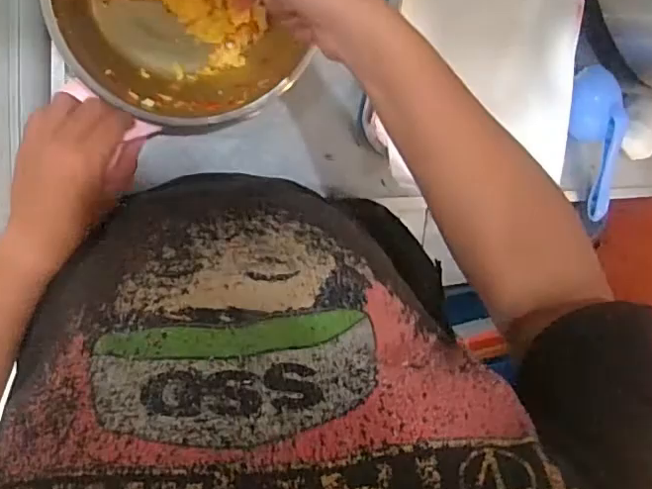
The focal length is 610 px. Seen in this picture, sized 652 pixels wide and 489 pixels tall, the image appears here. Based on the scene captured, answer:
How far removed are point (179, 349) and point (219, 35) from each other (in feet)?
1.232

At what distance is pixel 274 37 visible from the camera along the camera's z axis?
0.570 m

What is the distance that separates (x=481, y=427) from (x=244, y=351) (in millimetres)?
116

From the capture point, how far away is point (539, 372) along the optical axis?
1.131 feet

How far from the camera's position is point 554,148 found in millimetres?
724

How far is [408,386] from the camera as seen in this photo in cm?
26.2

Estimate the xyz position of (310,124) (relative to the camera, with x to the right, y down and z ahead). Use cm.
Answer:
(-1.6, -12.8, 65.0)

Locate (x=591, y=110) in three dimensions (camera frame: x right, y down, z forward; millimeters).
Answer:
(368, -160, 756)

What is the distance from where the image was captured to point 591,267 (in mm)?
387

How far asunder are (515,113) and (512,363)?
1.333 ft

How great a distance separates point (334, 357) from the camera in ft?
0.929

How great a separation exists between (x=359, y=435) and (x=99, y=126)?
0.320 meters

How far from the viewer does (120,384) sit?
10.13 inches

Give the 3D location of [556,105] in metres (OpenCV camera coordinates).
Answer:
(0.293, -0.156, 0.704)

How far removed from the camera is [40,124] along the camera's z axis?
434mm

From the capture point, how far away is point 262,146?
2.011ft
